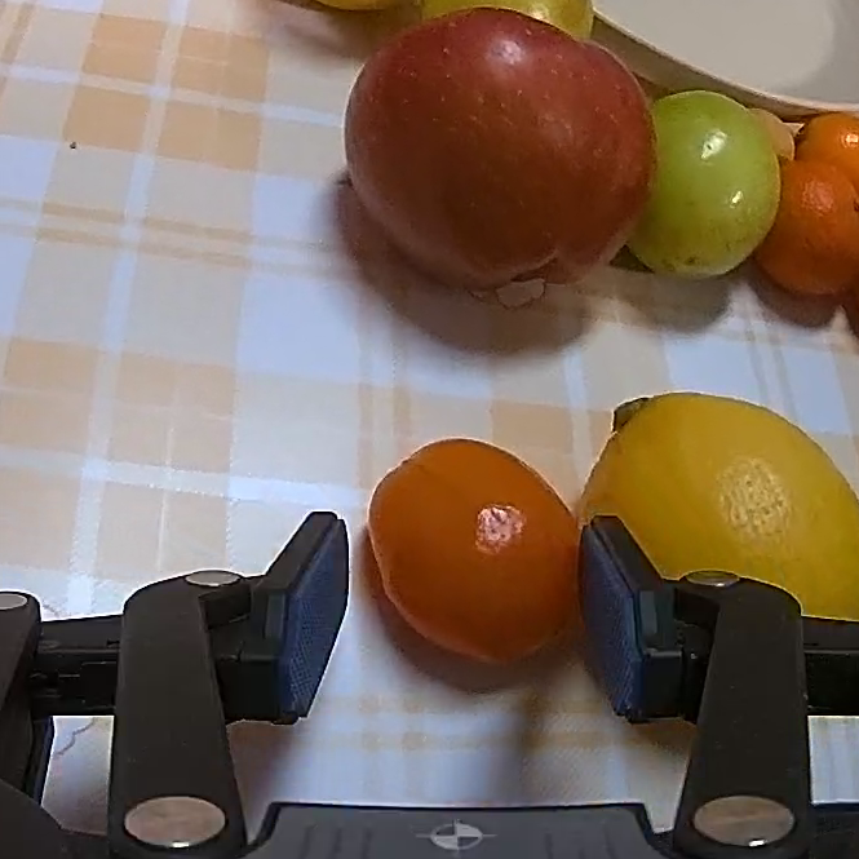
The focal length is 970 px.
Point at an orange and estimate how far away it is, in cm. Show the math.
Location: (474, 544)
Opposite edges: (398, 465), (553, 638)
Apparent span = √((553 − 398)² + (638 − 465)²) = 232 px
Actual span ≈ 3.9 cm
Depth = focal length × actual span ÷ apparent span = 970 × 3.9 ÷ 232 = 16.3 cm
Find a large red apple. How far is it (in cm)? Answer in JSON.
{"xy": [503, 147], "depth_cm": 19.2}
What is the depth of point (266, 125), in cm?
24.2
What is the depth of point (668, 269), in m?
0.24
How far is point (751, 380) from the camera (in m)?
0.25
